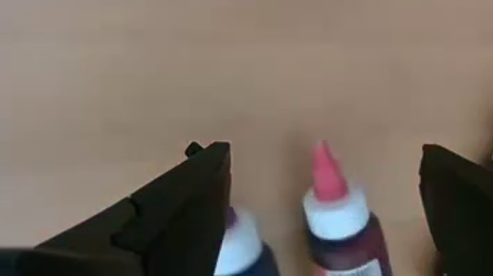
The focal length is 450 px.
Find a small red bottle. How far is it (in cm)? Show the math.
Position in the image: (347, 240)
Endpoints: (310, 247), (380, 230)
Apparent size = sqrt((380 - 310)^2 + (247 - 230)^2) = 72 px
Actual size: about 3.3 cm
Distance from the camera = focal length * actual size / apparent size = 450 * 3.3 / 72 = 20.6 cm
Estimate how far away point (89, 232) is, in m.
0.063
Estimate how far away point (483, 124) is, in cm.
25.2
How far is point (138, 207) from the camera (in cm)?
7.1
